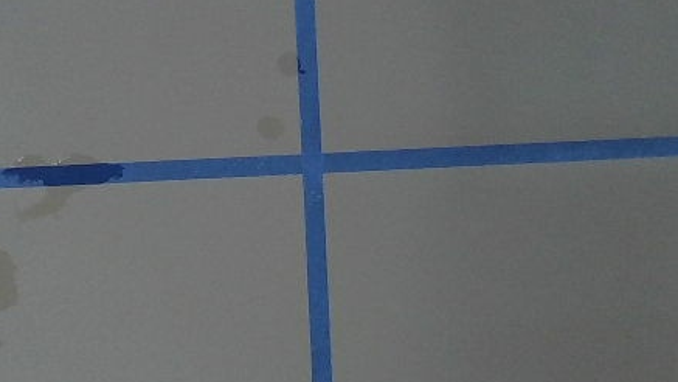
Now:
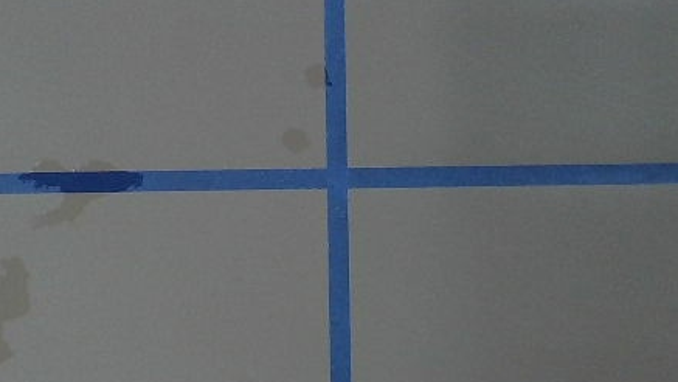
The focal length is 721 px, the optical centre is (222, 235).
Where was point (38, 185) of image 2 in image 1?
[21, 180]
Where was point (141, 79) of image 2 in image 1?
[118, 73]
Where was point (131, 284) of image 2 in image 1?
[114, 274]
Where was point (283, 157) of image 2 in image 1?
[259, 145]
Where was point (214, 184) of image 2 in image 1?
[193, 173]
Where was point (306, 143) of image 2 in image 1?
[281, 131]
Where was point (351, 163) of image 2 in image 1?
[325, 149]
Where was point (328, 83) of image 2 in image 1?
[300, 70]
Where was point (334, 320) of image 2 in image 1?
[313, 303]
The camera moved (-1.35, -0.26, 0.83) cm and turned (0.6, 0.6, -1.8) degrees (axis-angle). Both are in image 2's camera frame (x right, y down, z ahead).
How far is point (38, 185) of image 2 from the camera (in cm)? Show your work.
Match in image 1: (21, 180)
Lens distortion: small
Without the rotation = (21, 180) rotated by (-0.6, -0.6, 1.8) degrees = (15, 181)
Parallax in x = 15 - 38 = -23 px
Pixels from centre = 15 - 222 = -207 px
Depth = (focal length × move right - pixels from centre × move ahead) / parallax = (721 × (-1.35) - (-207) × 0.83) / (-23) = (-973.35 - (-171.81)) / (-23) = -801.54 / (-23) = 34.8 cm
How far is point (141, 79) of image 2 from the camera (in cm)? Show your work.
Match in image 1: (118, 73)
Lens distortion: small
Without the rotation = (118, 73) rotated by (-0.6, -0.6, 1.8) degrees = (116, 77)
Parallax in x = 116 - 141 = -25 px
Pixels from centre = 116 - 222 = -106 px
Depth = (focal length × move right - pixels from centre × move ahead) / parallax = (721 × (-1.35) - (-106) × 0.83) / (-25) = (-973.35 - (-87.98)) / (-25) = -885.37 / (-25) = 35.4 cm
